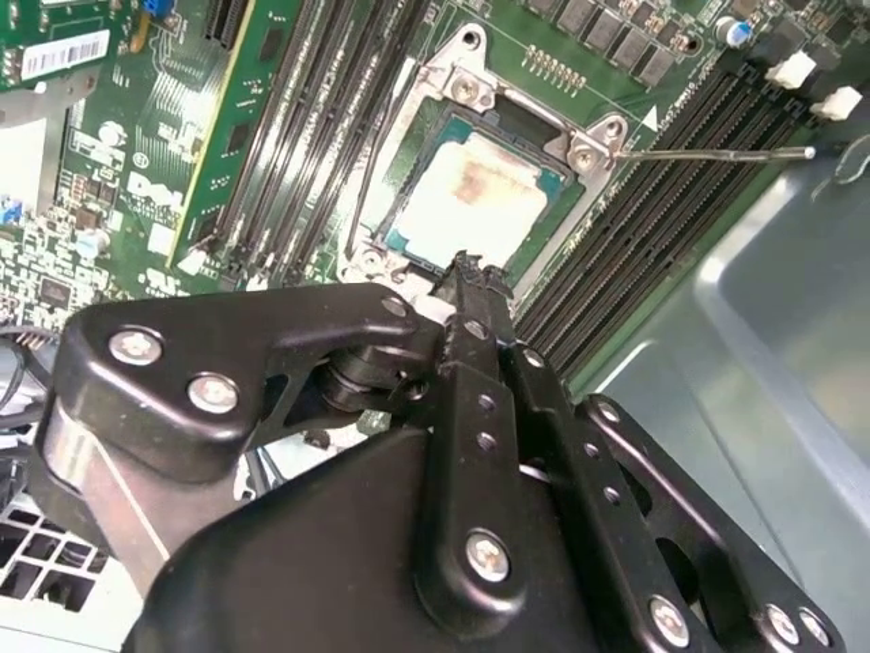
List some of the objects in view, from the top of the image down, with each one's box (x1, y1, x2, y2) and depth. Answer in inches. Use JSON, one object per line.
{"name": "green motherboard", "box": [0, 0, 869, 375], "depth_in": 7.1}
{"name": "green RAM stick", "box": [167, 0, 302, 265], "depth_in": 5.7}
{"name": "blue capacitor", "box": [715, 16, 753, 49], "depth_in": 6.2}
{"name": "white plastic connector", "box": [765, 50, 816, 90], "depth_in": 6.1}
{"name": "black RAM slot", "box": [518, 57, 806, 375], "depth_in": 7.8}
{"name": "white plastic connector", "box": [810, 86, 863, 121], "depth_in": 6.3}
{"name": "blue capacitor", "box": [75, 229, 110, 260], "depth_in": 7.9}
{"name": "white plastic connector", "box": [411, 294, 455, 325], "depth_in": 5.4}

